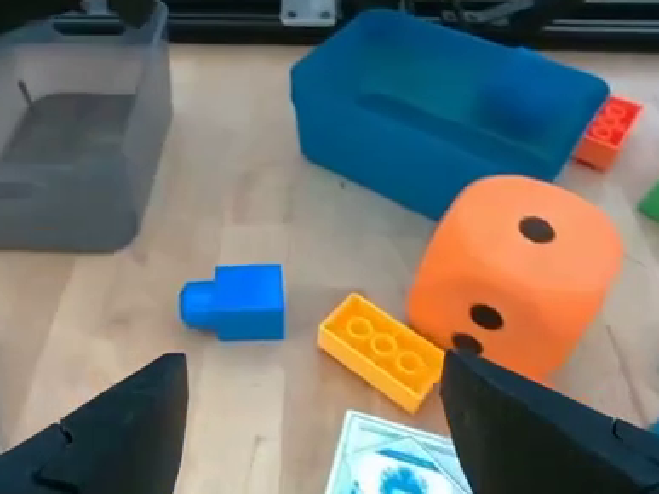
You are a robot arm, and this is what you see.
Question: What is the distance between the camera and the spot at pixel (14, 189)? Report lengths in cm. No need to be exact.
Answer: 30

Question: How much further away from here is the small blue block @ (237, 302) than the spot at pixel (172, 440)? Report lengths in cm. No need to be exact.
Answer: 21

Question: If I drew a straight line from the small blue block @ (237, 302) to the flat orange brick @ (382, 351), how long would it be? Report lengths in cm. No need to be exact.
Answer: 8

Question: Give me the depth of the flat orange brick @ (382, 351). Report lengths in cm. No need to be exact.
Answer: 30

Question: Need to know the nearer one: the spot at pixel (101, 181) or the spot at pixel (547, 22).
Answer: spot at pixel (101, 181)

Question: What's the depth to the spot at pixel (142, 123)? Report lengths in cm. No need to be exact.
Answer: 35

